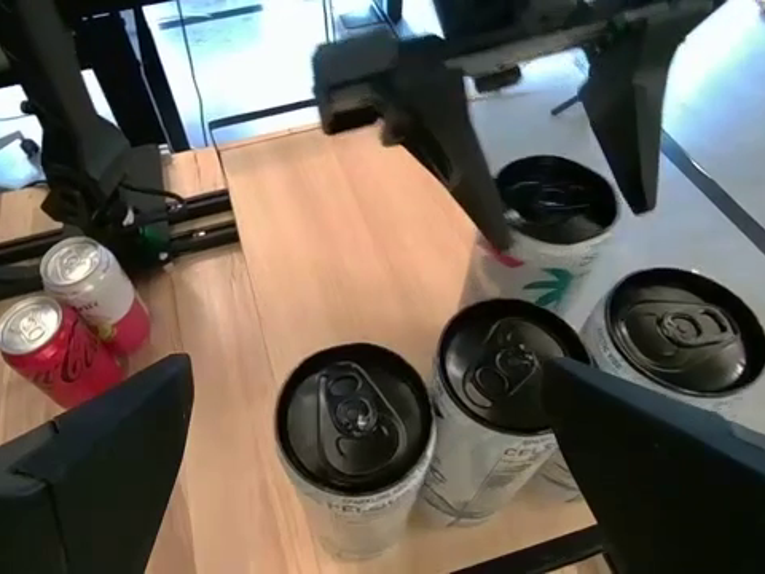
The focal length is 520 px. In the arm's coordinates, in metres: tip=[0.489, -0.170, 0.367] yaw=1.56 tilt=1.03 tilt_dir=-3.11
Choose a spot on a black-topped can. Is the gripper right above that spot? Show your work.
Black-topped can: at (356, 432)
Where the gripper would land: (379, 481)
Gap right in the image ≈ -0.007 m
Gap up in the image ≈ 0.016 m
Image right, in the arm's axes = (cos(yaw), sin(yaw)) = (cos(1.56), sin(1.56)) = (0.011, 1.000)
Image up, in the arm's axes = (-sin(yaw), cos(yaw)) = (-1.000, 0.011)
Move = gap right * image right + gap up * image up = -0.007 * (0.011, 1.000) + 0.016 * (-1.000, 0.011) = (-0.016, -0.007) m
Goal = tip + move = (0.489, -0.170) + (-0.016, -0.007) = (0.473, -0.177) m
Length of the move = sqrt((-0.016)^2 + (-0.007)^2) = 0.017 m
Lined up (within 0.02 m)? 0.017 < 0.02, so yes
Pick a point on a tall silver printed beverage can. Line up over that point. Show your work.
Tall silver printed beverage can: at (504, 335)
Where the gripper would land: (379, 481)
Gap right in the image ≈ 0.048 m
Gap up in the image ≈ 0.051 m
Image right, in the arm's axes = (cos(yaw), sin(yaw)) = (cos(1.56), sin(1.56)) = (0.011, 1.000)
Image up, in the arm's axes = (-sin(yaw), cos(yaw)) = (-1.000, 0.011)
Move = gap right * image right + gap up * image up = 0.048 * (0.011, 1.000) + 0.051 * (-1.000, 0.011) = (-0.050, 0.049) m
Goal = tip + move = (0.489, -0.170) + (-0.050, 0.049) = (0.439, -0.121) m
Length of the move = sqrt((-0.050)^2 + 0.049^2) = 0.070 m
Lined up already (within 0.02 m)? 0.070 >= 0.02, so no
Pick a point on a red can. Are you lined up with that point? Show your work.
Red can: at (54, 351)
Where the gripper would land: (379, 481)
Gap right in the image ≈ -0.255 m
Gap up in the image ≈ 0.165 m
Image right, in the arm's axes = (cos(yaw), sin(yaw)) = (cos(1.56), sin(1.56)) = (0.011, 1.000)
Image up, in the arm's axes = (-sin(yaw), cos(yaw)) = (-1.000, 0.011)
Move = gap right * image right + gap up * image up = -0.255 * (0.011, 1.000) + 0.165 * (-1.000, 0.011) = (-0.168, -0.253) m
Goal = tip + move = (0.489, -0.170) + (-0.168, -0.253) = (0.321, -0.423) m
Length of the move = sqrt((-0.168)^2 + (-0.253)^2) = 0.304 m
Lined up (within 0.02 m)? 0.304 >= 0.02, so no
